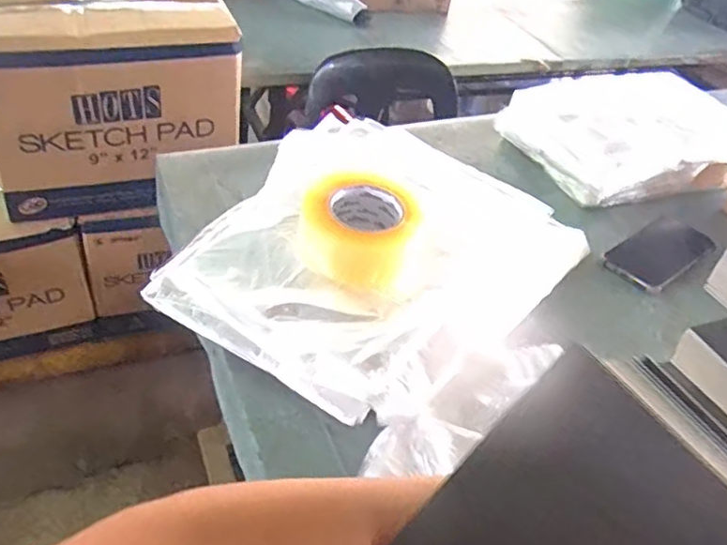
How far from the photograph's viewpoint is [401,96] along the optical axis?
154.4 cm

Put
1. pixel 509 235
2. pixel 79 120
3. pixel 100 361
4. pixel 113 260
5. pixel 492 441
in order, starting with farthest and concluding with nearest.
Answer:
pixel 100 361 → pixel 113 260 → pixel 79 120 → pixel 509 235 → pixel 492 441

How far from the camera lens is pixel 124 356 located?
1.637m

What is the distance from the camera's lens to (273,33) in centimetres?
178.0

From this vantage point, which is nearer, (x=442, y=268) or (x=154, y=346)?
(x=442, y=268)

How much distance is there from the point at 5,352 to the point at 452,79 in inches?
53.29

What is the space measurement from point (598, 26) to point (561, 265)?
5.441 feet

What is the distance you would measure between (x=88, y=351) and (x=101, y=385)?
11.4 centimetres

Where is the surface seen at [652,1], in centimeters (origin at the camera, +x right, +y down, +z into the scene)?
(104.7, -98.7, 230.4)

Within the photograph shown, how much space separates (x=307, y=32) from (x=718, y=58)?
1.255 metres

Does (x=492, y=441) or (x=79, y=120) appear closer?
(x=492, y=441)

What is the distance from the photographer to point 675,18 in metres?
2.207

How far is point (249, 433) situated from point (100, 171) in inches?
36.18

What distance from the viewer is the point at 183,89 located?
122.1cm

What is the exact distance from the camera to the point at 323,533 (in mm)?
359

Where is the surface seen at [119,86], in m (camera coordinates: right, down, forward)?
(-0.476, -0.360, 1.174)

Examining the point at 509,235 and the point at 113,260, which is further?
the point at 113,260

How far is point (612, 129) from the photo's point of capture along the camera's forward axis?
2.839ft

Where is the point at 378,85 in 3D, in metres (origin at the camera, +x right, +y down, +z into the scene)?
(0.033, -0.452, 1.497)

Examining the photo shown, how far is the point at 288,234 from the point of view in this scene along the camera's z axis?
68.0 centimetres

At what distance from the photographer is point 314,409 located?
0.571 metres

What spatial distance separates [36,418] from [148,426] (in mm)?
316

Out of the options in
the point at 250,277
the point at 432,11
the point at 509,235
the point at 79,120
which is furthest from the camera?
the point at 432,11
